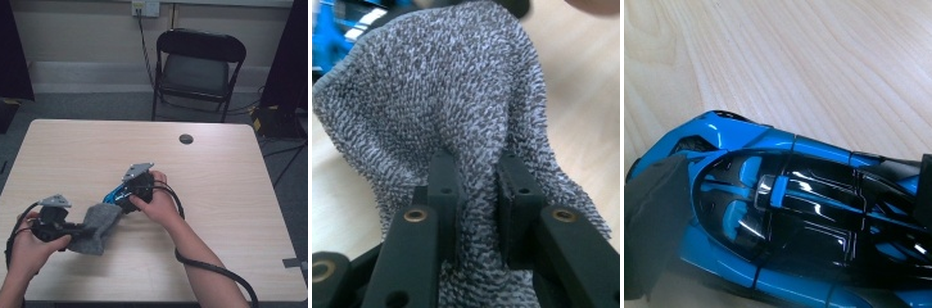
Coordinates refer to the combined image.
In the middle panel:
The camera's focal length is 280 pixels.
What's the camera's distance to the spot at pixel (x=567, y=154)? Tell me briefly.
Answer: Maybe 24.6 cm.
Does the spot at pixel (x=515, y=220) lie farther from the camera than the spot at pixel (x=312, y=250)?
Answer: no
Checking: how far is the spot at pixel (x=318, y=223) from my camera right now? Tell me briefly.
Answer: I'd estimate 15.0 cm.
Quick one: depth of the spot at pixel (x=473, y=100)? Tell me briefly.
Answer: About 9.1 cm from the camera.
